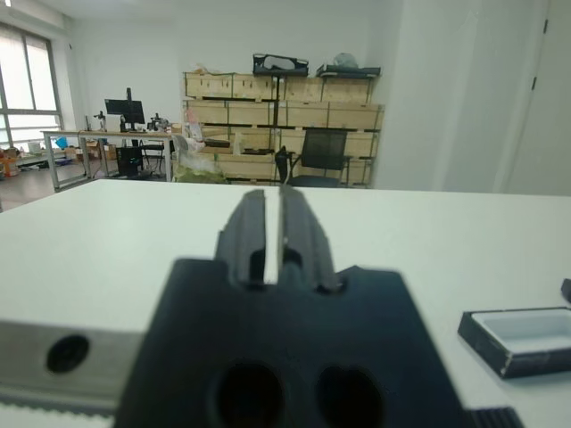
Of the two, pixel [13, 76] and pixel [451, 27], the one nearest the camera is pixel [451, 27].
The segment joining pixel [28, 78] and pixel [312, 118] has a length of 427 centimeters.
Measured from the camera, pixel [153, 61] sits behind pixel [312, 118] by 78 centimeters.
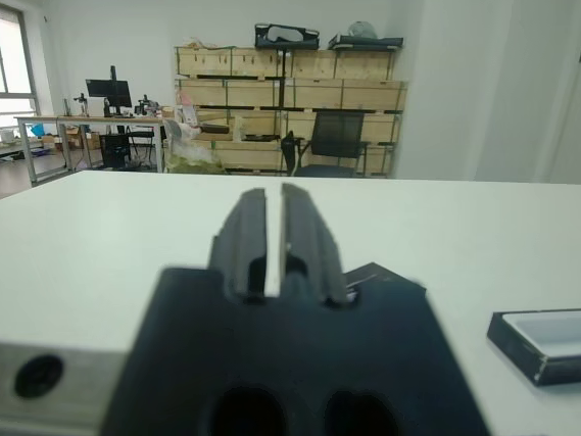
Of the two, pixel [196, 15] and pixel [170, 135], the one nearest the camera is pixel [170, 135].
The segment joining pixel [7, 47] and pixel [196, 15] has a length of 286 centimeters.
